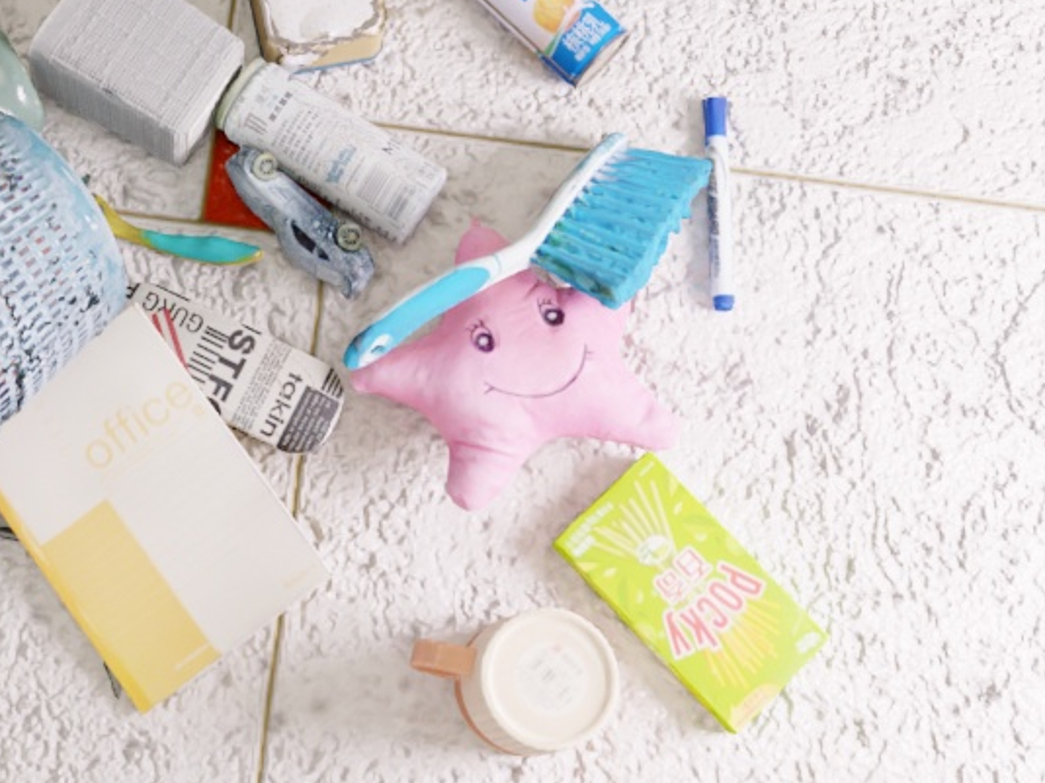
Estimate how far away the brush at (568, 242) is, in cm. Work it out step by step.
Edge pixels: (350, 370), (631, 147)
Real span parallel to the image plane ≈ 21.6 cm
Apparent span = √((631 - 350)² + (370 - 147)²) = 359 px
Focal length ≈ 1790 px
Depth = focal length × real span / apparent span = 1790 × 21.6 / 359 = 107.7 cm
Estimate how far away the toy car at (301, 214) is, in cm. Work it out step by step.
Edge pixels: (226, 164), (371, 280)
Real span parallel to the image plane ≈ 11.9 cm
Apparent span = √((371 - 226)² + (280 - 164)²) = 186 px
Depth = focal length × real span / apparent span = 1790 × 11.9 / 186 = 114.5 cm
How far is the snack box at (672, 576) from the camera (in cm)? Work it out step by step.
Edge pixels: (598, 497), (783, 689)
Real span parallel to the image plane ≈ 16.3 cm
Apparent span = √((783 - 598)² + (689 - 497)²) = 267 px
Depth = focal length × real span / apparent span = 1790 × 16.3 / 267 = 109.3 cm
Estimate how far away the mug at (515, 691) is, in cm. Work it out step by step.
Edge pixels: (411, 666), (618, 666)
Real span parallel to the image plane ≈ 12.0 cm
Apparent span = 618 - 411 = 207 px
Depth = focal length × real span / apparent span = 1790 × 12.0 / 207 = 103.8 cm
